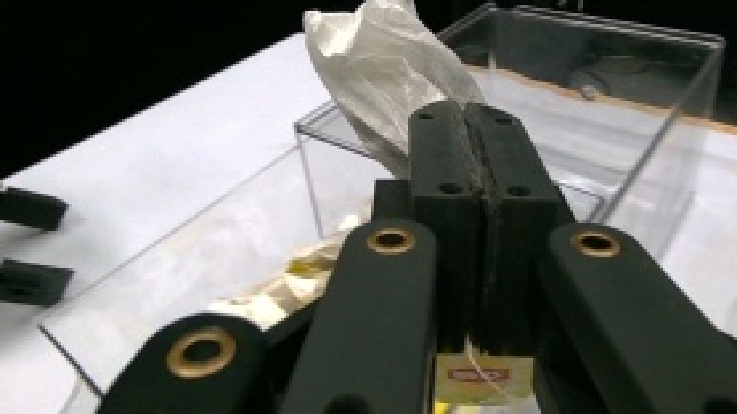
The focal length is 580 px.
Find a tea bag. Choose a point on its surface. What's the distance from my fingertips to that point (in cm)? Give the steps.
Where the fingertips would meet: pixel (458, 166), depth ≈ 11.2 cm
Tea bag: pixel (383, 75), depth ≈ 13.1 cm
Forward = object depth − fingertip depth = 13.1 − 11.2 = 1.9 cm
Right of the fingertips ≈ -1.6 cm
Down from the fingertips ≈ -1.9 cm
Total distance = √(forward² + right² + down²) = √(1.9² + (-1.6)² + (-1.9)²) = 3.1 cm
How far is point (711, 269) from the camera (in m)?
0.326
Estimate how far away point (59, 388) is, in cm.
29.9
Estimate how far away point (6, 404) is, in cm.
29.3
